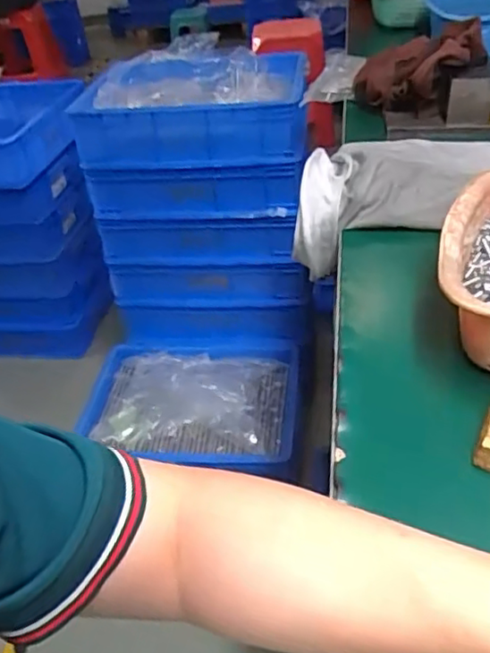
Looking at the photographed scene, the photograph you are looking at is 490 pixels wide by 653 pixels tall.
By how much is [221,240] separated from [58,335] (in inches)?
23.56

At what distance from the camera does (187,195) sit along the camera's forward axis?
1.043 m

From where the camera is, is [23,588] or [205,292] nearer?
[23,588]

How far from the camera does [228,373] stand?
3.911 ft

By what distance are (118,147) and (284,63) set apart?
1.064ft

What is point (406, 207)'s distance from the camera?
0.569 meters

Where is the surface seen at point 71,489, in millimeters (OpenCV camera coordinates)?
(-80, 75, 294)

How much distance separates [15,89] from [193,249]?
0.604 m

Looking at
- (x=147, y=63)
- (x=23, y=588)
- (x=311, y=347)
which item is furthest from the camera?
(x=311, y=347)

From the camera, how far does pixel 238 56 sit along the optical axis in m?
1.033

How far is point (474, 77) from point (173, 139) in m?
0.474

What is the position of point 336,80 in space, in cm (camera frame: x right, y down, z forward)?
(13.3, -35.6, 87.4)

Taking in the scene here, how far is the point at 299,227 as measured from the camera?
60.4 cm

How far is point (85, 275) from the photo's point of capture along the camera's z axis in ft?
4.932

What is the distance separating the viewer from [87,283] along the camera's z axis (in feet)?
4.983

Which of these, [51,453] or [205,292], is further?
[205,292]

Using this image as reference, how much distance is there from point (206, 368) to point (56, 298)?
46.1 cm

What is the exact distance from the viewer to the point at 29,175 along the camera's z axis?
1.222 meters

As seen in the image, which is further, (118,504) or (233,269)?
(233,269)

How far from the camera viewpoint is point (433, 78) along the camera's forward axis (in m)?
0.705

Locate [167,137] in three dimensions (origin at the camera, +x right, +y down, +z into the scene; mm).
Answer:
(-124, -303, 975)

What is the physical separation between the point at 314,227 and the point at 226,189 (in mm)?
466

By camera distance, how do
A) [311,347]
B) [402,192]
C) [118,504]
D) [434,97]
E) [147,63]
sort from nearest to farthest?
[118,504] → [402,192] → [434,97] → [147,63] → [311,347]
